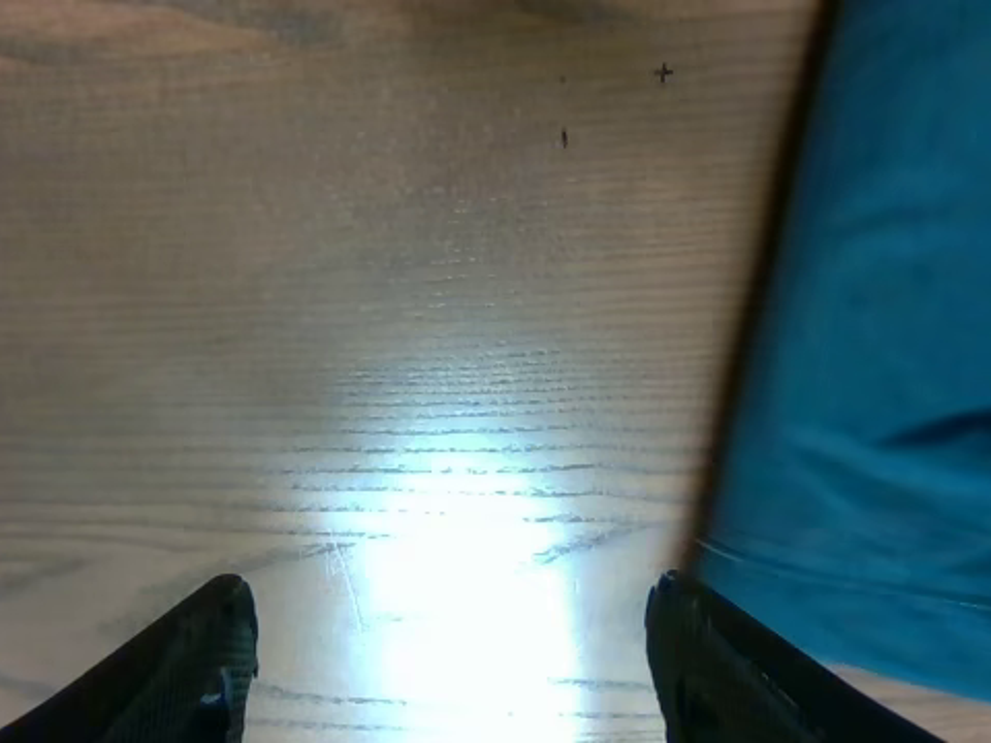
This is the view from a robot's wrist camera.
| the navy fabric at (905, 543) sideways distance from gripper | Right: 17cm. |
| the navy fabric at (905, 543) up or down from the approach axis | Down. |
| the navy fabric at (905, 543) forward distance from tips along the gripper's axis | 13cm. |
